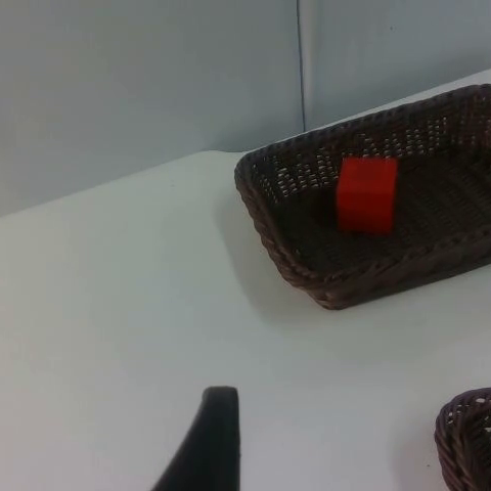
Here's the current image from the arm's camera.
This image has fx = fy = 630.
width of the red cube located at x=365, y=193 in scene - 5.1 cm
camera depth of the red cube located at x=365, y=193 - 55.3 cm
